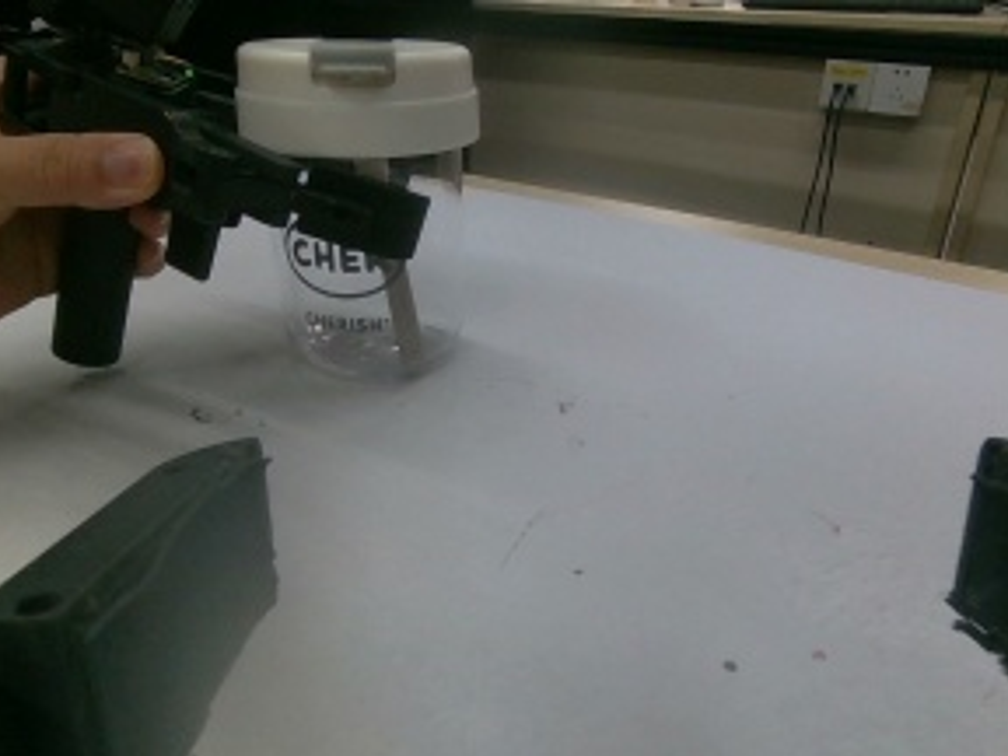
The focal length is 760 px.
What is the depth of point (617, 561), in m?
0.207
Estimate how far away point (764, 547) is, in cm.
21.3
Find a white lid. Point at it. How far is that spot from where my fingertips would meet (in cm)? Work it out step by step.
Where the fingertips would meet: pixel (605, 463), depth ~ 11.2 cm
White lid: pixel (348, 99), depth ~ 23.1 cm
Forward = object depth - fingertip depth = 23.1 - 11.2 = 11.9 cm
Right of the fingertips ~ -6.9 cm
Down from the fingertips ~ -10.4 cm
Distance = sqrt(forward**2 + right**2 + down**2) = sqrt(11.9**2 + (-6.9)**2 + (-10.4)**2) = 17.2 cm
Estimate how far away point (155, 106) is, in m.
0.214
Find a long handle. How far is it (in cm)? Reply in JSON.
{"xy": [99, 236], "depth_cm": 25.7}
